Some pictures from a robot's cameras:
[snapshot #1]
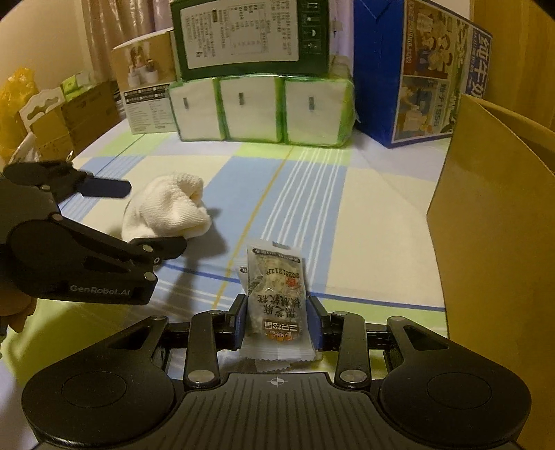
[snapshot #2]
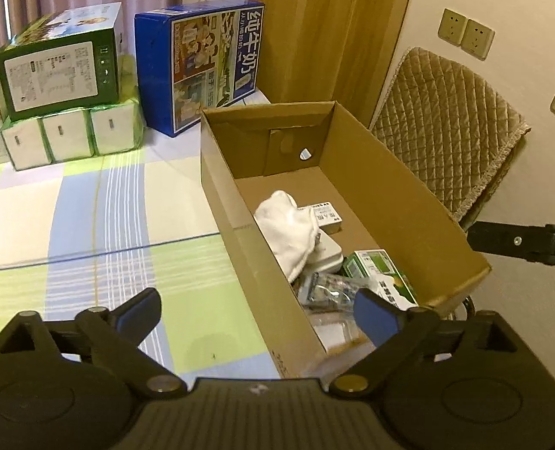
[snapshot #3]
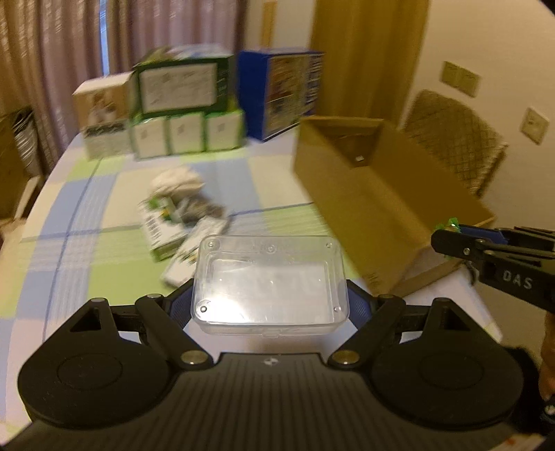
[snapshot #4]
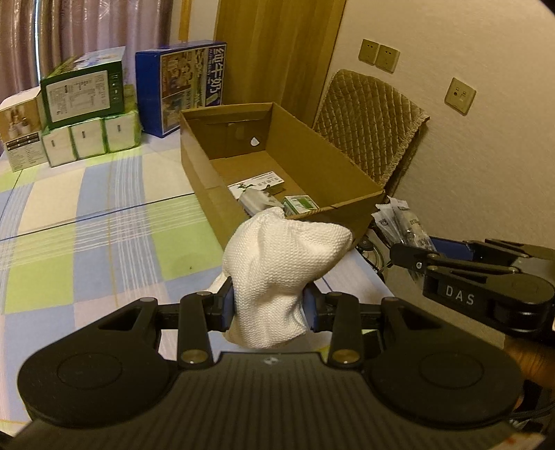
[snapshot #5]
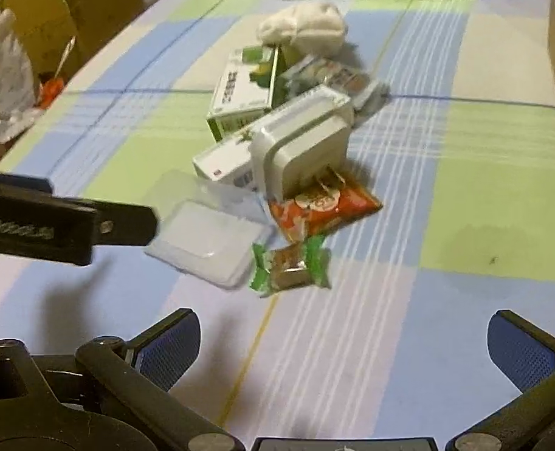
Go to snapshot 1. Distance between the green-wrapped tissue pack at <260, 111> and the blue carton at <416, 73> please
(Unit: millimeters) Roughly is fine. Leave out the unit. 213
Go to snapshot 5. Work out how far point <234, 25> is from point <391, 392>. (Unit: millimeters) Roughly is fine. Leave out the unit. 487
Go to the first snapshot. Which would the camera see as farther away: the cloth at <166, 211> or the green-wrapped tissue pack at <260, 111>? green-wrapped tissue pack
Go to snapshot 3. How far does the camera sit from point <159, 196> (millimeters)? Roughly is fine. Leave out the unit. 401
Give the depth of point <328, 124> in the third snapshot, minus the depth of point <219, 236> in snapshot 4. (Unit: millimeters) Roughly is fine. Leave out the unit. 93
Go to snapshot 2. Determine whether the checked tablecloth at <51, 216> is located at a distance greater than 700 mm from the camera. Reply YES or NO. NO
